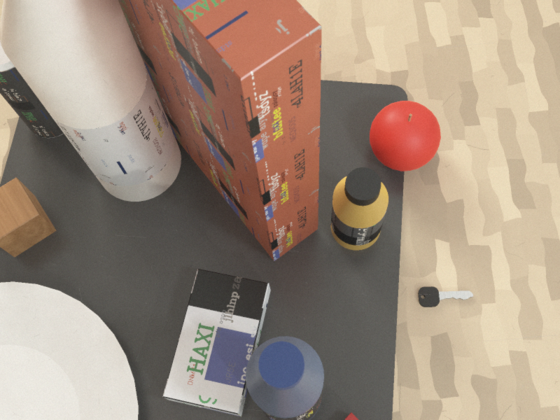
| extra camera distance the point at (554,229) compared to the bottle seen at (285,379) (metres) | 0.22 |
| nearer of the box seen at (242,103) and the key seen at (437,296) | box |
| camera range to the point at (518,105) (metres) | 0.70 |
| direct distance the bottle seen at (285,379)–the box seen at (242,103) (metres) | 0.18 |
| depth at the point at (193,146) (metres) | 0.64 |
